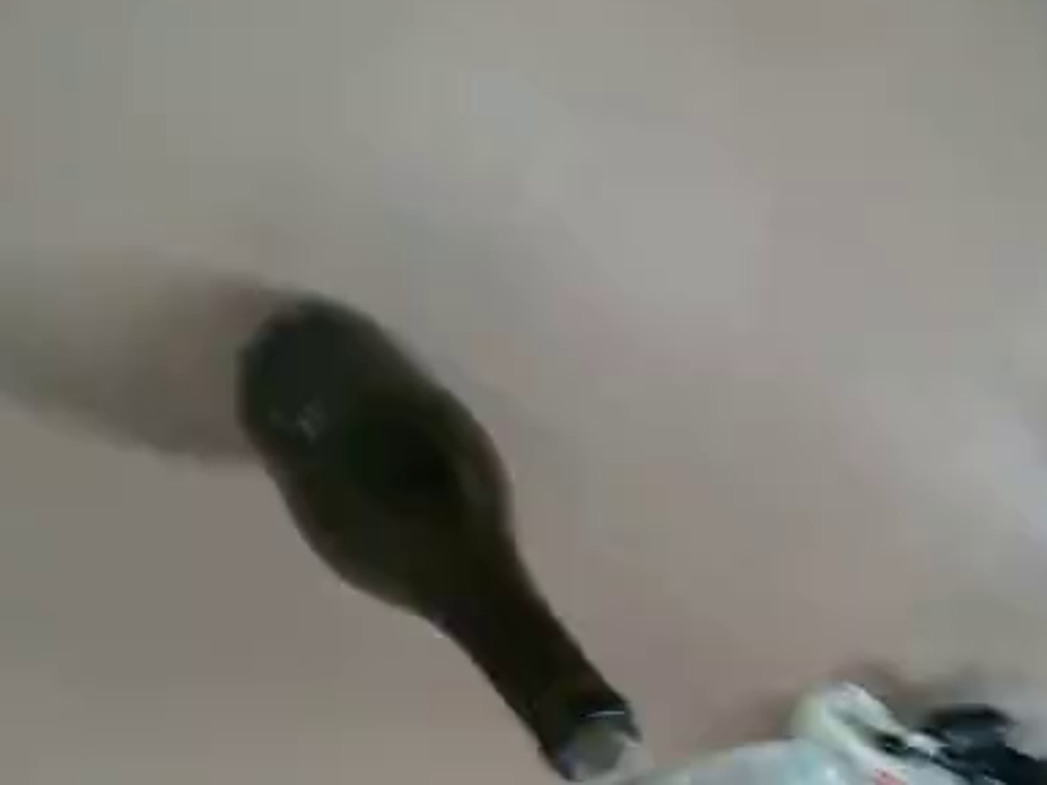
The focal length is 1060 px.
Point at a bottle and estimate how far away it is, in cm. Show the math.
Position in the image: (393, 481)
Opposite edges: (384, 599), (506, 478)
Size in pixels = √((506 − 384)² + (599 − 478)²) = 172 px
True size ≈ 6.4 cm
Distance from the camera = focal length × true size ÷ size in pixels = 1060 × 6.4 ÷ 172 = 39.4 cm
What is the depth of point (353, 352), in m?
0.457
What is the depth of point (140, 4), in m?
0.416
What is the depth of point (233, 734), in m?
0.592
